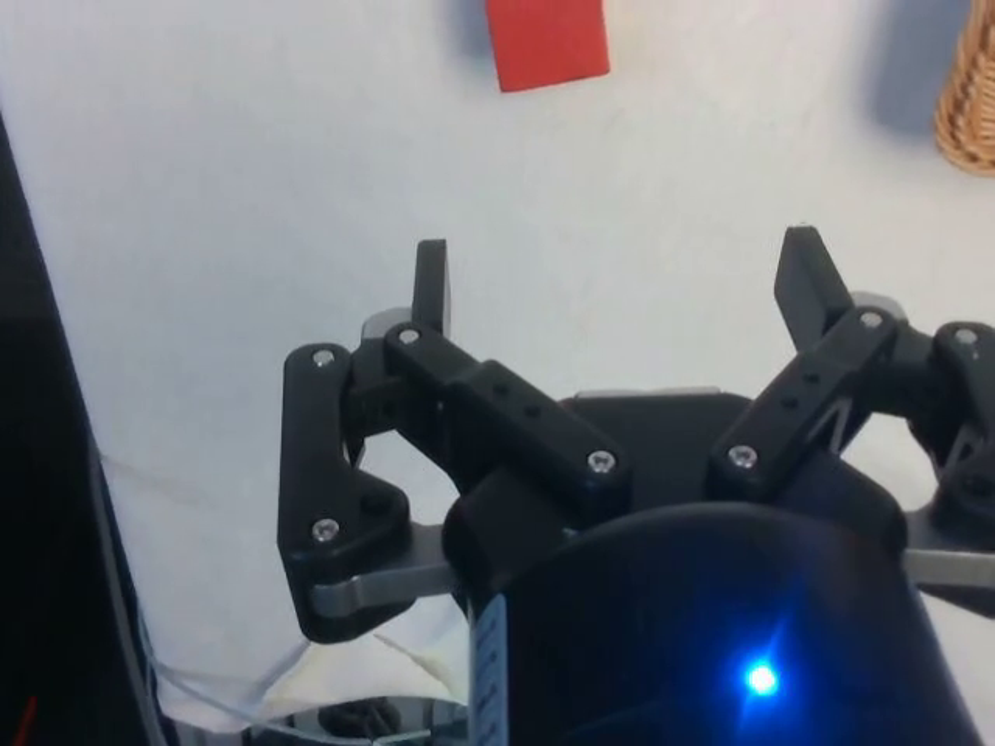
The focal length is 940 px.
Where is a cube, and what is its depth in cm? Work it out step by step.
Location: (544, 39)
Opposite edges: (492, 47), (605, 32)
Size in pixels = sqrt((605 - 492)**2 + (47 - 32)**2) = 114 px
Real size ~ 4.8 cm
Distance from the camera = focal length * real size / size in pixels = 940 * 4.8 / 114 = 39.6 cm
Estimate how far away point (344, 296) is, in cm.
55.3
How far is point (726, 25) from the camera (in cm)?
45.7
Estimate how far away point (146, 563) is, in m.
0.70
